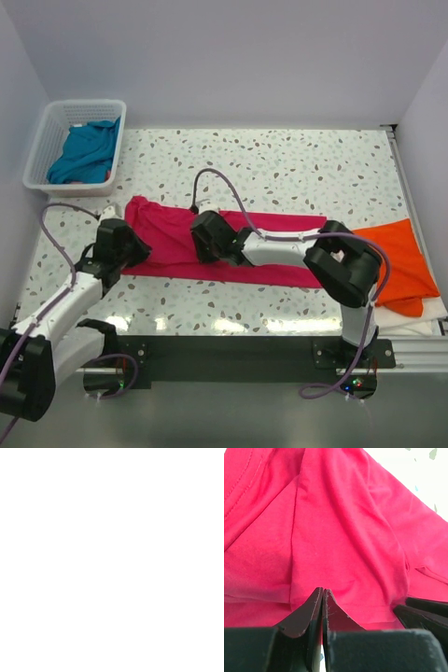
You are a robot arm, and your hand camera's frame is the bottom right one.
<question>Report the depth value at the pink shirt near (335, 532).</question>
<answer>191 millimetres</answer>
<question>Report the depth value at the point at (279, 602).</question>
<answer>168 millimetres</answer>
<question>Report the depth value at the point at (274, 538).</question>
<answer>165 millimetres</answer>
